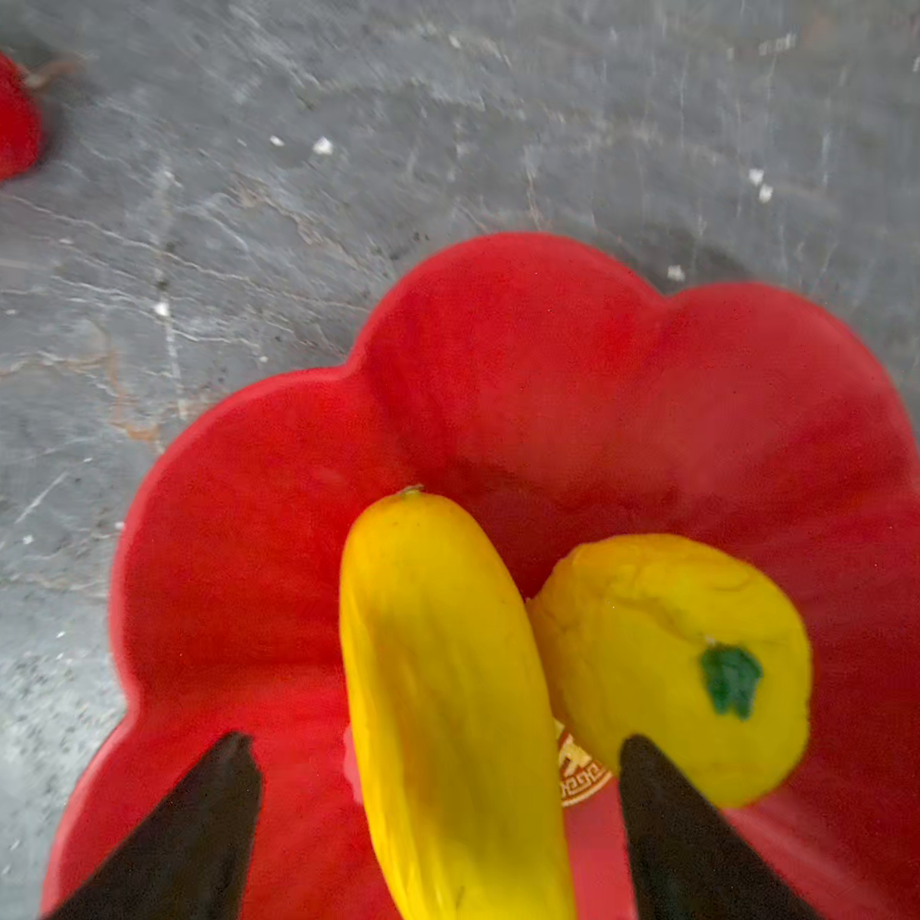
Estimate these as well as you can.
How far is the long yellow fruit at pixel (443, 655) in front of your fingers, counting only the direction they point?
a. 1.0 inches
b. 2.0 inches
a
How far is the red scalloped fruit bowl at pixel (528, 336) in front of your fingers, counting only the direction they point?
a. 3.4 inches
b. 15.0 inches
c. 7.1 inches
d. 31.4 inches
a
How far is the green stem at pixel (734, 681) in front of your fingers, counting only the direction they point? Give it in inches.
0.7 inches
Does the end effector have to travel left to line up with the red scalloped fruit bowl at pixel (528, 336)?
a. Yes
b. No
b
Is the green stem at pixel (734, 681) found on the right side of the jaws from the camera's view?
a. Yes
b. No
a
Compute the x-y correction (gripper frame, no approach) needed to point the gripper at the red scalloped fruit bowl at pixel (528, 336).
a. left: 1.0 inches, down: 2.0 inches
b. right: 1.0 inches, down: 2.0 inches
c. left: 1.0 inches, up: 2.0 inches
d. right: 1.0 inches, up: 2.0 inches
d
